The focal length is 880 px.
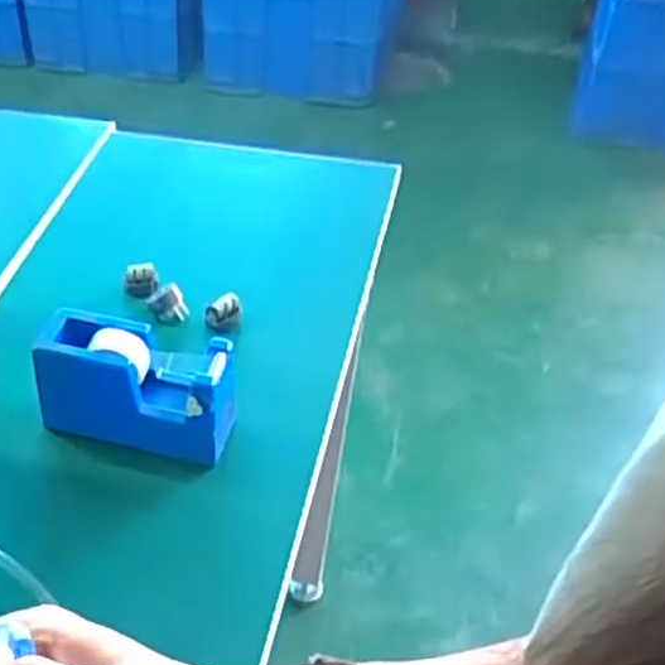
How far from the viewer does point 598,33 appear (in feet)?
7.200

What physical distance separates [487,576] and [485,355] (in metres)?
0.532

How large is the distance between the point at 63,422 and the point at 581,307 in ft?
4.957

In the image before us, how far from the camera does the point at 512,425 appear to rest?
5.454ft

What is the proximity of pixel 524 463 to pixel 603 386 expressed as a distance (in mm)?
240

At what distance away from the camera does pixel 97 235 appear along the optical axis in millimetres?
938

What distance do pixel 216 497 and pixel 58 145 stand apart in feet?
1.782

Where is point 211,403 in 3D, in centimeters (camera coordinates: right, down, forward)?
(-7.8, 4.6, 55.9)

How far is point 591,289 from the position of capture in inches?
78.07

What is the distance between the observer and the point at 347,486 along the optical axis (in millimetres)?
1559

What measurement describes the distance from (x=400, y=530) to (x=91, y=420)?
3.193 ft

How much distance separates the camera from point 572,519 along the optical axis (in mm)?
1488

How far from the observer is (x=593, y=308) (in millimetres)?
1936

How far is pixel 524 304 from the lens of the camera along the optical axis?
76.14 inches

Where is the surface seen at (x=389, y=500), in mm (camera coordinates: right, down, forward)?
(94, 295, 1547)

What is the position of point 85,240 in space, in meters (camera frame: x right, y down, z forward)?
(-0.266, -0.098, 0.938)

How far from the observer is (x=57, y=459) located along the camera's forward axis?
22.95 inches

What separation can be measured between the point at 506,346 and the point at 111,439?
1330mm

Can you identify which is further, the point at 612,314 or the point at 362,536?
the point at 612,314
